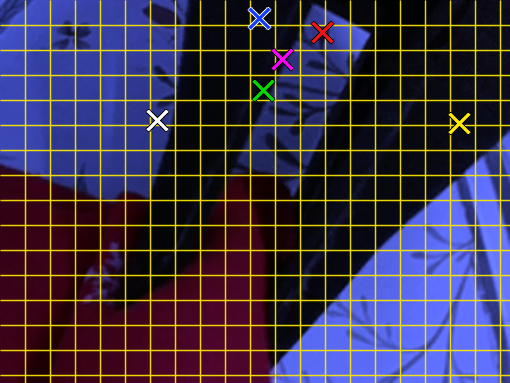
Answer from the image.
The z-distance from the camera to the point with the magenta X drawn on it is 79 mm.
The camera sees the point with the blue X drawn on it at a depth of 75 mm.
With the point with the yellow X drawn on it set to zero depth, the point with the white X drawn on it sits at 65 mm.
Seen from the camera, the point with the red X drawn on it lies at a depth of 173 mm.
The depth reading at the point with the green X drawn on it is 80 mm.
